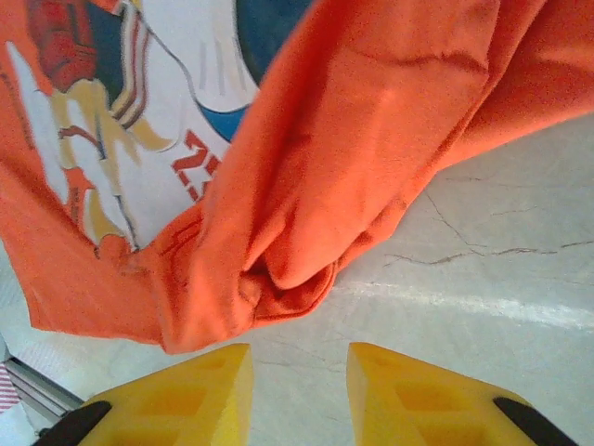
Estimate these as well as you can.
Operator: Can you see whether pixel <153, 68> or pixel <409, 296> is farther from the camera?
Robot: Pixel <153, 68>.
Operator: camera to pixel <80, 48> longer than camera to pixel <227, 349>? True or false?
Robot: True.
Operator: At what distance from the camera does pixel <411, 102> appear?
Robot: About 95mm.
Operator: What is the depth value of pixel <45, 15>?
Robot: About 220mm.
